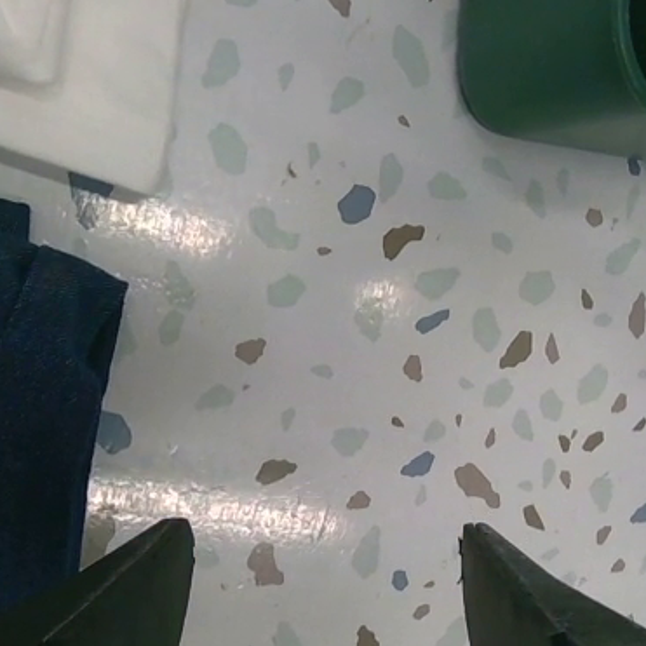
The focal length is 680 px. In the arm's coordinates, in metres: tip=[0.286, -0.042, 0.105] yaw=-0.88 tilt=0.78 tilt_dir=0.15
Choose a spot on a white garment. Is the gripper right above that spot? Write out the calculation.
White garment: pixel (6, 39)
Going straight down, the gripper lands at: (207, 443)
Error right in the image ≈ -0.053 m
Error up in the image ≈ 0.110 m
Image right, in the arm's axes = (cos(yaw), sin(yaw)) = (cos(-0.88), sin(-0.88)) = (0.637, -0.771)
Image up, in the arm's axes = (-sin(yaw), cos(yaw)) = (0.771, 0.637)
Move = error right × image right + error up × image up = -0.053 × (0.637, -0.771) + 0.110 × (0.771, 0.637) = (0.051, 0.111) m
Goal = tip + move = (0.286, -0.042) + (0.051, 0.111) = (0.337, 0.069) m
Length of the move = √(0.051² + 0.111²) = 0.122 m
Lined up (within 0.02 m)? 0.122 ≥ 0.02, so no
